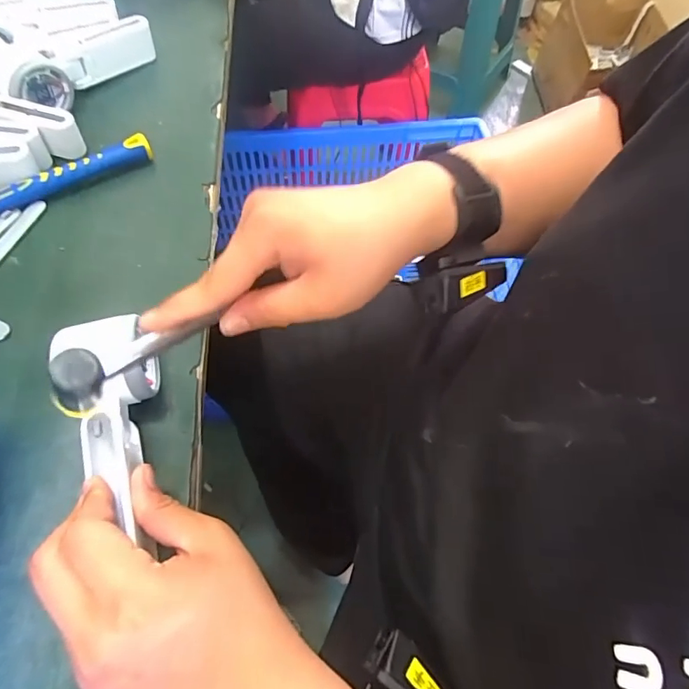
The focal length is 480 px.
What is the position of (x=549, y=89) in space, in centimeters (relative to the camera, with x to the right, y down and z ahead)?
(66.7, -83.8, 158.1)

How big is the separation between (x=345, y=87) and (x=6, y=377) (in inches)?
33.13

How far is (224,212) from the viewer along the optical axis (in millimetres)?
1128

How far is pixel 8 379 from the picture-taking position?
34.2cm

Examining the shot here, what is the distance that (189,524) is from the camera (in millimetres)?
272

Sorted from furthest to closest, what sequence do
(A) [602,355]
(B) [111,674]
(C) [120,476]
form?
(C) [120,476], (A) [602,355], (B) [111,674]

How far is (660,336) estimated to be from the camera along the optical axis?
0.728 ft

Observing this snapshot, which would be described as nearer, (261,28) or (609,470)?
(609,470)

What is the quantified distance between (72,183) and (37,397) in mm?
200

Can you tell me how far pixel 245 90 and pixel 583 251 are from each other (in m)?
0.817

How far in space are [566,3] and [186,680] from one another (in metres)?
1.926

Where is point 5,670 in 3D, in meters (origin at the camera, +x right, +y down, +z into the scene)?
(-0.191, 0.182, 0.271)

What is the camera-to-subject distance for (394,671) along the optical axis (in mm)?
272

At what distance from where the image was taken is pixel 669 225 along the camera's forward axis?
0.226m

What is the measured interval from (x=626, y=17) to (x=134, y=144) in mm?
1825

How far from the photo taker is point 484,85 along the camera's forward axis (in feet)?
5.205

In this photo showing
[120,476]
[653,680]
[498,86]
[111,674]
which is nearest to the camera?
[653,680]

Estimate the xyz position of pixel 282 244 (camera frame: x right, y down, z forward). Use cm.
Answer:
(-3.4, -5.5, 26.1)

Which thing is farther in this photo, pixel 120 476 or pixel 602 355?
pixel 120 476

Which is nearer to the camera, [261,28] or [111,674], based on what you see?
[111,674]

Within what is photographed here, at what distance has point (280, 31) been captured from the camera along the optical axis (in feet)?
2.552

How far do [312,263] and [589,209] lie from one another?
16.5 cm

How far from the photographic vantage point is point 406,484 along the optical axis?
1.261ft
